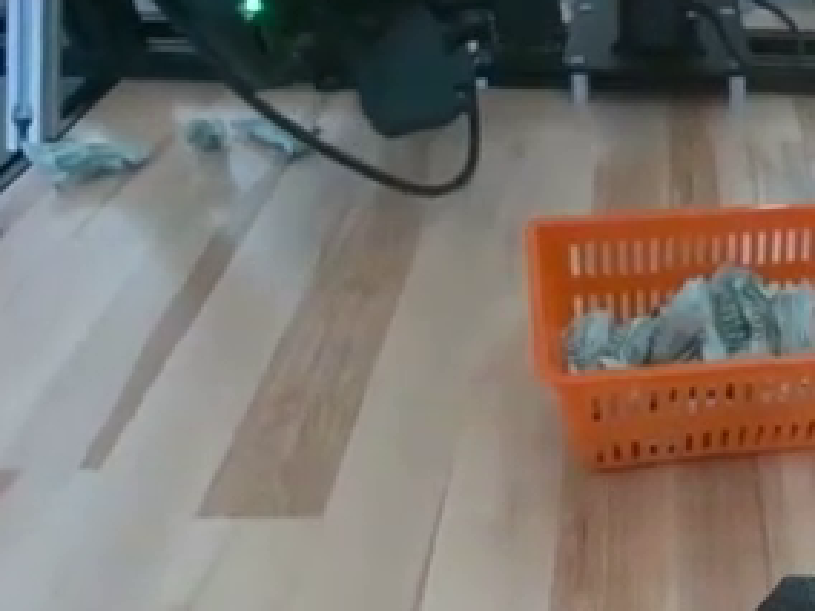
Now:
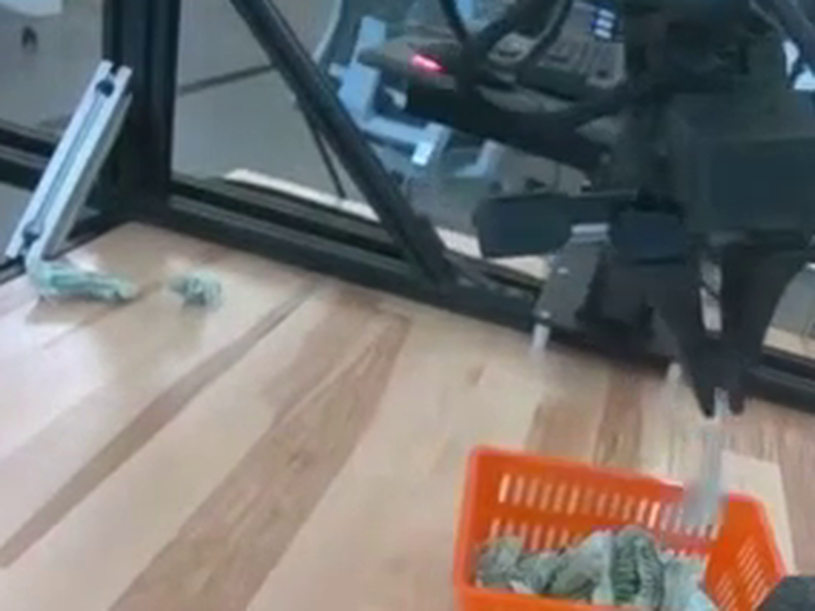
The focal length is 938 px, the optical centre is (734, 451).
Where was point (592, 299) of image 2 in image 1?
[625, 29]
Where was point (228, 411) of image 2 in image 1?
[273, 255]
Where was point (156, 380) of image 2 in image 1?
[195, 240]
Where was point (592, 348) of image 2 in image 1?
[640, 86]
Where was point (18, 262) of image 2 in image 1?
[21, 153]
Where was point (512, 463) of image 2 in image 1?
[577, 230]
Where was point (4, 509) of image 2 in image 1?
[81, 410]
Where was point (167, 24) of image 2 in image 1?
out of view
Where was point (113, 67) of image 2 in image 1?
out of view
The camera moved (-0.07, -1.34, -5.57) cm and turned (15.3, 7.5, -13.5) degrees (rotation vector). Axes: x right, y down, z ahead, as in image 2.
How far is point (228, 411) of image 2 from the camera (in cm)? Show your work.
Match in image 1: (273, 255)
Lens distortion: small
With the camera's turn undone = (273, 255) rotated by (-15.3, -7.5, 13.5) degrees = (163, 381)
Parallax in x = 163 - 228 = -65 px
Pixels from centre = 163 - 734 = -571 px
Depth = (focal length * move right - pixels from centre * move ahead) / parallax = (938 * (-0.07) - (-571) * (-5.57)) / (-65) = (-65.66 - 3180.47) / (-65) = -3246.13 / (-65) = 49.9 cm
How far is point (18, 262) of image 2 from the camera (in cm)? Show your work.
Match in image 1: (21, 153)
Lens distortion: too large to triangulate
Estimated depth: about 56.8 cm
